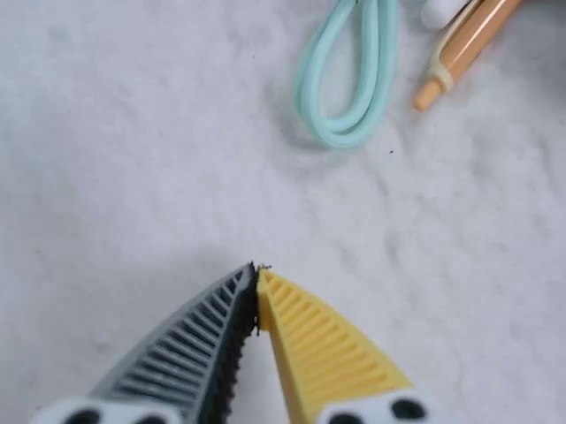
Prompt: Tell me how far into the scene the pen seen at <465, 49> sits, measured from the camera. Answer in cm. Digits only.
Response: 15.5

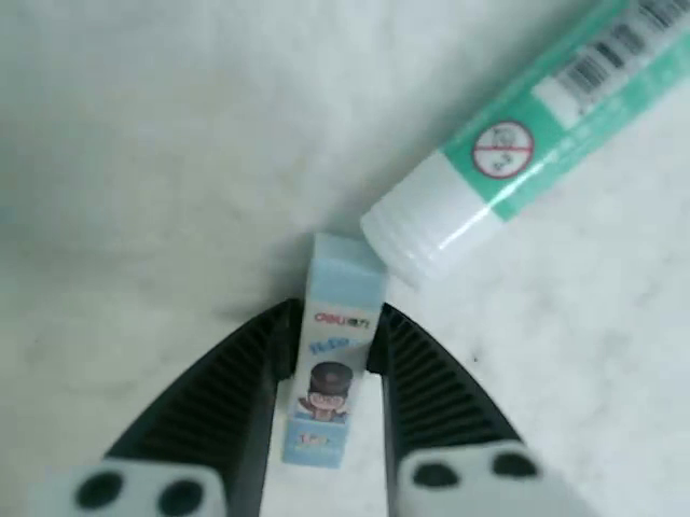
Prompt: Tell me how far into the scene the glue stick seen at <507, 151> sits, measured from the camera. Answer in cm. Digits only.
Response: 11.2

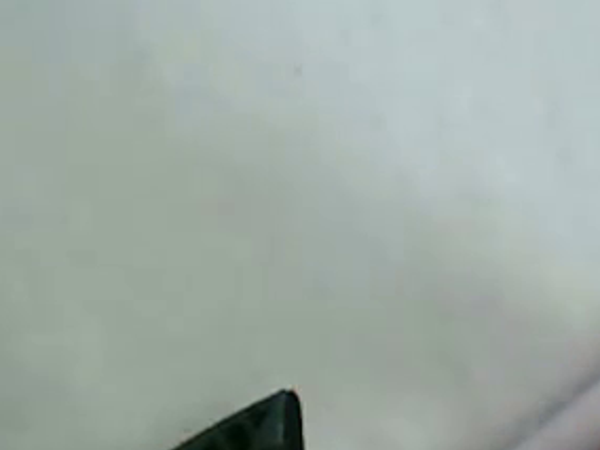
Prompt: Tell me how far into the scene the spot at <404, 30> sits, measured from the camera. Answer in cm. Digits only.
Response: 16.4

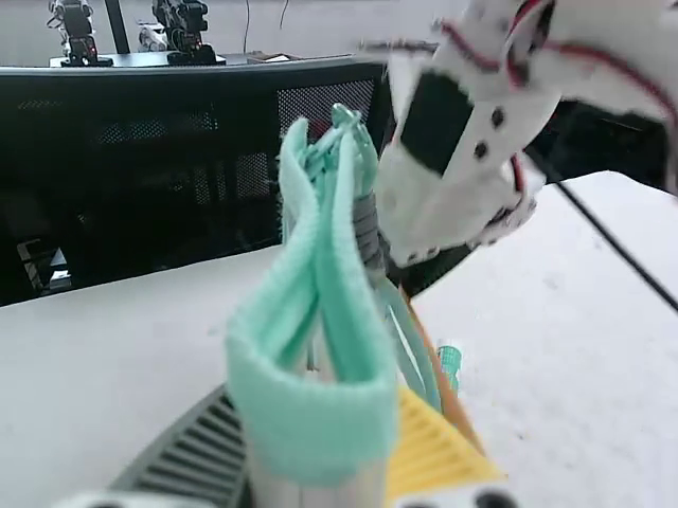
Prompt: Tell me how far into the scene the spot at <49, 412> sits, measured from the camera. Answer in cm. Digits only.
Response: 33.4

